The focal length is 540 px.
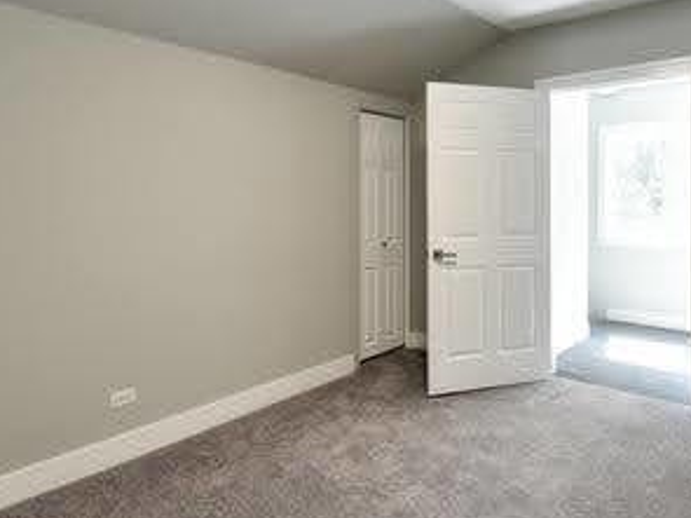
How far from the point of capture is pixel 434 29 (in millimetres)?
3402

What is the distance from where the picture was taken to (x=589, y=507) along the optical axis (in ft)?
7.25

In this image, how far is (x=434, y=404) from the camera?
3.40 meters

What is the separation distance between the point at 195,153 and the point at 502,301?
7.09ft

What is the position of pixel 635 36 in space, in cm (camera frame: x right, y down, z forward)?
(183, -139, 310)

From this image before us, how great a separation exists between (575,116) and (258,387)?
326 centimetres

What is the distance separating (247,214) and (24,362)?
1.35 meters

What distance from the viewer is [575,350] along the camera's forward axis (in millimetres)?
4389

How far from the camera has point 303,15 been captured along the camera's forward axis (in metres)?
2.92

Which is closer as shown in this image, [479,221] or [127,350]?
[127,350]

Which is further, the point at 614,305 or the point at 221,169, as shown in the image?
the point at 614,305

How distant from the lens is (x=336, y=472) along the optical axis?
2.64 metres

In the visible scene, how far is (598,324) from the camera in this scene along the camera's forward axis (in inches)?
206

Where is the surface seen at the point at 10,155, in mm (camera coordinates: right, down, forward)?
(-1413, -456, 2475)

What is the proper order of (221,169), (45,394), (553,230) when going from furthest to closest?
(553,230)
(221,169)
(45,394)

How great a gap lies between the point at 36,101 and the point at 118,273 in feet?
2.86

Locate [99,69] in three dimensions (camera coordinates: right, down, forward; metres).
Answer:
(-1.16, -0.93, 2.71)

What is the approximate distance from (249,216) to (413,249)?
1631 mm

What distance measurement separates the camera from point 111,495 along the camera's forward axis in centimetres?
258

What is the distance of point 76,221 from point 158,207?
409 mm

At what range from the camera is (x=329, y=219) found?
3864mm

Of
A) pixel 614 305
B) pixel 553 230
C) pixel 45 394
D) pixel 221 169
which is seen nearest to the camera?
pixel 45 394
